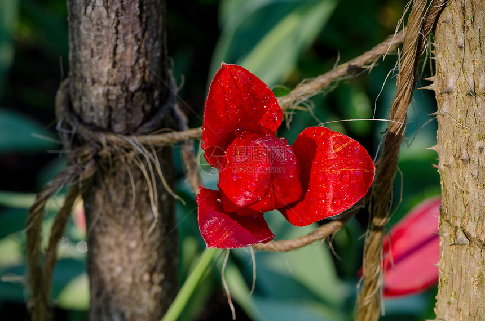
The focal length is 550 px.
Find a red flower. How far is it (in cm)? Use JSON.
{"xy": [269, 164], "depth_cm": 23.3}
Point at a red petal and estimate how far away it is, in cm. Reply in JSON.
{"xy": [237, 110], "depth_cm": 25.1}
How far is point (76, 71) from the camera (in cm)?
30.8
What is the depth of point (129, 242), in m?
0.344
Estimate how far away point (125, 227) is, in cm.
34.0
